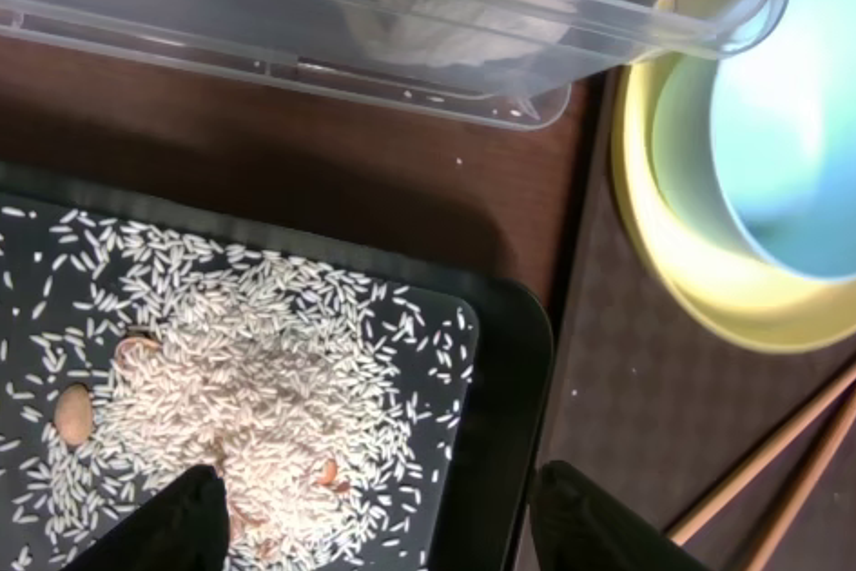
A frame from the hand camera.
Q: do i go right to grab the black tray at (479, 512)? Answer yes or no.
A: yes
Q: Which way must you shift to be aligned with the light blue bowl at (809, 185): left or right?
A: right
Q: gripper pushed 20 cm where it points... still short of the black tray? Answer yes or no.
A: no
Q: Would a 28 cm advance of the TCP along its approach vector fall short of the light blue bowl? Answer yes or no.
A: no
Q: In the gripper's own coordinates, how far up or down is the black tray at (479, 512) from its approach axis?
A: 11.3 cm down
